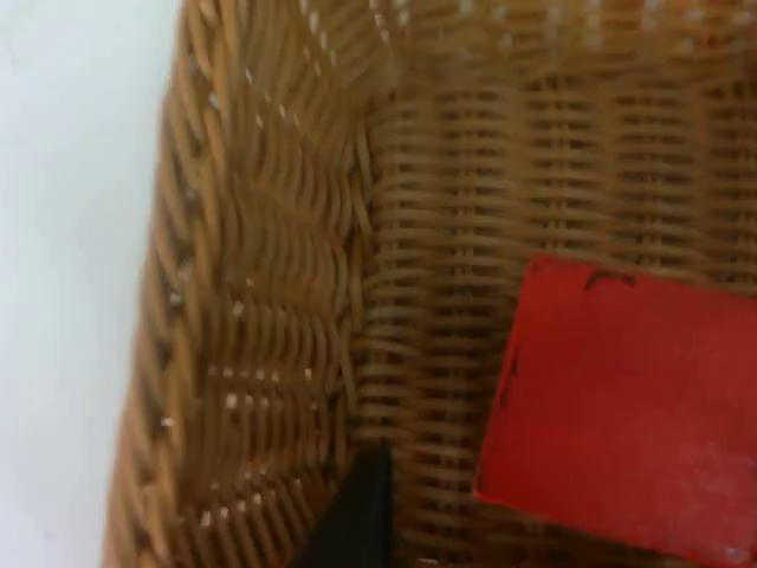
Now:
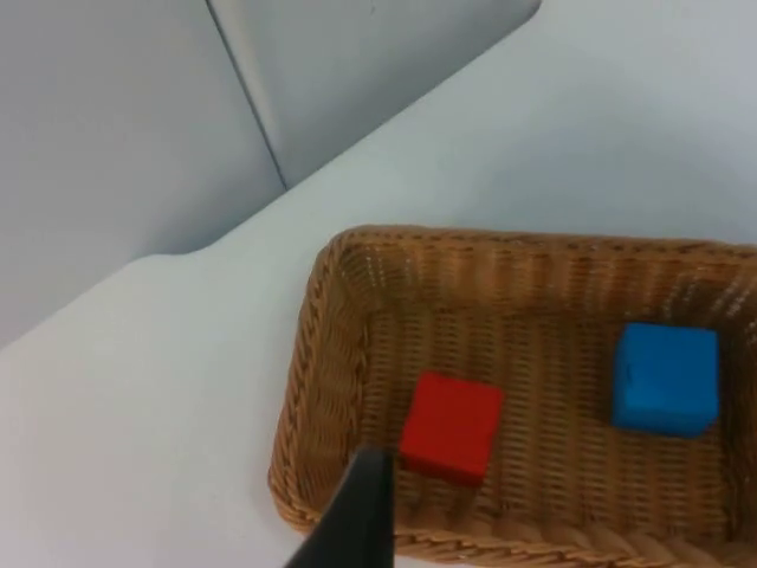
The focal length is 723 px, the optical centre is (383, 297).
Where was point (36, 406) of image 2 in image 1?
out of view
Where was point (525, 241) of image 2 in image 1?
out of view
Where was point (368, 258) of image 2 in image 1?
out of view
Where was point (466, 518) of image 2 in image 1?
out of view
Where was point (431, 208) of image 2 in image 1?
out of view
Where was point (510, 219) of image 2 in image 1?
out of view
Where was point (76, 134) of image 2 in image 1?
out of view
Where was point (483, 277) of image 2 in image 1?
out of view
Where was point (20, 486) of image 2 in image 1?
out of view
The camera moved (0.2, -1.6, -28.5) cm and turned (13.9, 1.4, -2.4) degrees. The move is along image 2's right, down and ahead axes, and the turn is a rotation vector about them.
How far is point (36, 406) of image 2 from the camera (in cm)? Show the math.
Same point in image 1: out of view, so can't triangulate
Depth by eye ≈ 51.3 cm
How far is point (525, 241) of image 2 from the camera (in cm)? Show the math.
Same point in image 1: out of view, so can't triangulate
Depth by eye ≈ 45.0 cm
